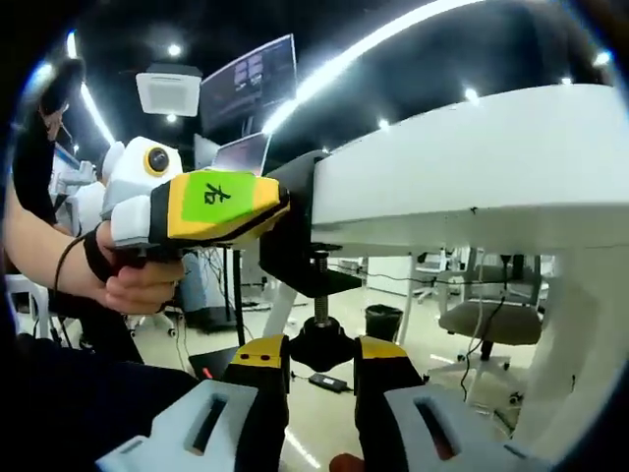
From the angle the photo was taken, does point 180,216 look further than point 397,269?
No

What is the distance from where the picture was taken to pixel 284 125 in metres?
3.39

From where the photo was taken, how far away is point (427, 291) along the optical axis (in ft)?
9.05

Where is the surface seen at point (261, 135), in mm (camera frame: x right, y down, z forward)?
(-260, -416, 752)

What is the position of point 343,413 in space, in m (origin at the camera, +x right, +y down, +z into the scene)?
(0.077, 0.747, 0.639)

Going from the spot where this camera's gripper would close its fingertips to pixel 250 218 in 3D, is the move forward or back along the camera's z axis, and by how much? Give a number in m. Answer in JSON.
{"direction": "back", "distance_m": 0.050}

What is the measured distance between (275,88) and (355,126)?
314.1 cm

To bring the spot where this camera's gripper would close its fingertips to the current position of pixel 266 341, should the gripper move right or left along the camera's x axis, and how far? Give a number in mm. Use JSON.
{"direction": "left", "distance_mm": 41}

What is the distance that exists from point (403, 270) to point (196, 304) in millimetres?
2579

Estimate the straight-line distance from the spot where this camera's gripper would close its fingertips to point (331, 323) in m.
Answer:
0.03

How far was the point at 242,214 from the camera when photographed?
0.235ft

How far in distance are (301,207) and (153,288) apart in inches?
4.99

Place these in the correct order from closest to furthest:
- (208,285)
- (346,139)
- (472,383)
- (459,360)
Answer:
(472,383), (459,360), (208,285), (346,139)

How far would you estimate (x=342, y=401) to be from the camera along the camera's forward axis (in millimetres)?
723

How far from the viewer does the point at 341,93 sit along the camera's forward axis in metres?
2.59

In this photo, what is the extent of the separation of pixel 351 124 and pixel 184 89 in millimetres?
2788

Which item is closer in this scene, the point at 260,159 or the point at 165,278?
the point at 165,278

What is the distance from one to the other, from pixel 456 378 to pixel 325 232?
4.055 ft

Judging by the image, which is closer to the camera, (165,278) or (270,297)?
(165,278)

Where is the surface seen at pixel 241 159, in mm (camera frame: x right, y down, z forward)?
(-341, -312, 755)

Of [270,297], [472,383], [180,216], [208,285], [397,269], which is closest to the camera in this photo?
[180,216]

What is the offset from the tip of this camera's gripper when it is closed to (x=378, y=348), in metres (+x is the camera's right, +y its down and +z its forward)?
(0.014, -0.003, -0.042)

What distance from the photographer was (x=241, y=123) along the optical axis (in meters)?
0.83

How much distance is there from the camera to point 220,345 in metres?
1.13

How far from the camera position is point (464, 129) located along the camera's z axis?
32mm

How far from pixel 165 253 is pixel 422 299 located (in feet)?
9.78

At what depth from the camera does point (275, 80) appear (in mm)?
647
